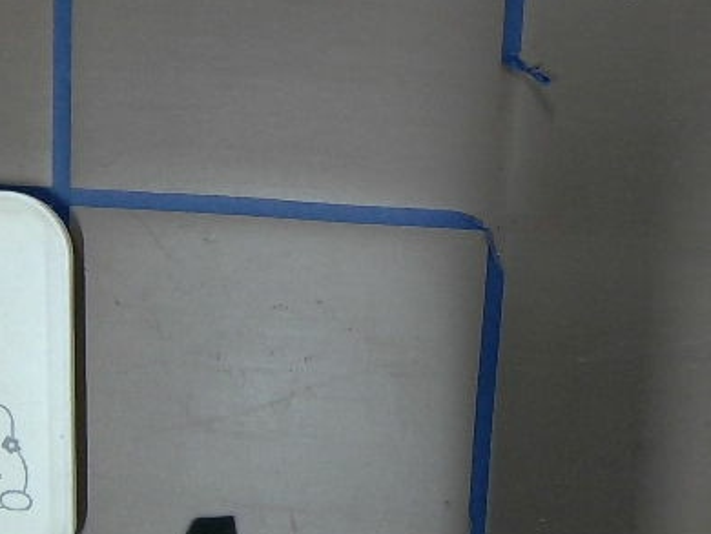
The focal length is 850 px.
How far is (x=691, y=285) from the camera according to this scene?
1.467 ft

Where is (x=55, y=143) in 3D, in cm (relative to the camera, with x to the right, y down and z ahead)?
(-16.2, -6.8, 47.6)

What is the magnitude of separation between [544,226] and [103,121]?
24.6 centimetres

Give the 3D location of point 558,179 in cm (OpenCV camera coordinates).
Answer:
(10.9, -4.7, 44.6)

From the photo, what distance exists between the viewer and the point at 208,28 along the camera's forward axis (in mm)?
455

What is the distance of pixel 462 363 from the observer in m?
0.470

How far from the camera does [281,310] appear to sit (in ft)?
1.564

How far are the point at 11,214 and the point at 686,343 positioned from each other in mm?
378

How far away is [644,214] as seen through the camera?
44.4 cm

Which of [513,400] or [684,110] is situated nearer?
[684,110]

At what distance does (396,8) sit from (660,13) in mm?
139

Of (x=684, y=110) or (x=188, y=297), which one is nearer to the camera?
(x=684, y=110)

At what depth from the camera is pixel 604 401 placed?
46.4 centimetres

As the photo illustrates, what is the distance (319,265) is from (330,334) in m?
0.039

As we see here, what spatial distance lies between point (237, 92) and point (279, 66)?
0.087 ft

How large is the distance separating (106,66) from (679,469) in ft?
1.263

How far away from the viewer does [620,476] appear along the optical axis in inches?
18.51

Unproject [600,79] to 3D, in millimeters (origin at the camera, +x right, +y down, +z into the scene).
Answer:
(130, -99, 434)

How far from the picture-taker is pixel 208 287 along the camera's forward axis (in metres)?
0.479

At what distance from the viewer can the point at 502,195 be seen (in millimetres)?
451
